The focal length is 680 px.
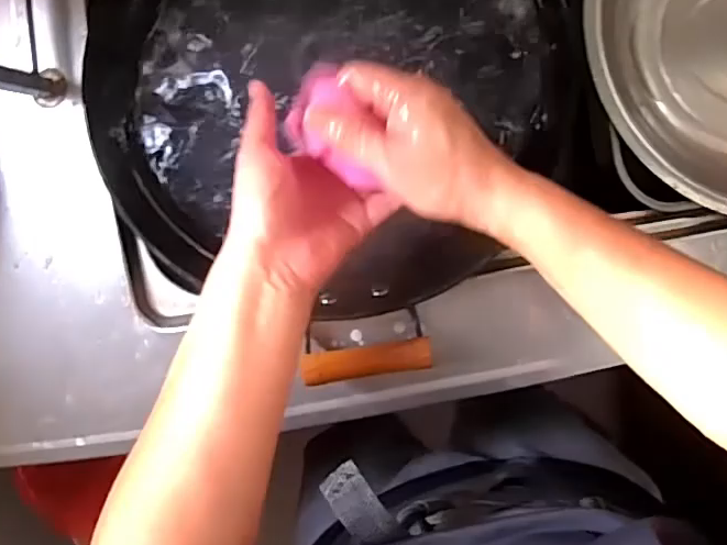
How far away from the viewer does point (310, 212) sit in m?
0.445

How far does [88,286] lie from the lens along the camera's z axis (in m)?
0.534

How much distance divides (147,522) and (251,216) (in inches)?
7.74

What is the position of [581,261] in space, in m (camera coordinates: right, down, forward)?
(0.129, -0.007, 0.387)

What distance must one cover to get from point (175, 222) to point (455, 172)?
251mm

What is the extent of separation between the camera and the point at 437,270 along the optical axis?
1.727ft

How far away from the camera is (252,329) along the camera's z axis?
40.2 cm

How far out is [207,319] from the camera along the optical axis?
0.407 metres

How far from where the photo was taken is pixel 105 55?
1.646ft

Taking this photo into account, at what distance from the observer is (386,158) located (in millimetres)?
391

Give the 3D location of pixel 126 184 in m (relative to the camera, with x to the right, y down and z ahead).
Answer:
(-0.190, -0.070, 0.515)

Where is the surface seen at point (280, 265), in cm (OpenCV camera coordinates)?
(-5.2, -0.5, 42.2)

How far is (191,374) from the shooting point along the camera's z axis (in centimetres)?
38.5

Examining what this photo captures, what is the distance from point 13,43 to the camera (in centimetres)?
45.0
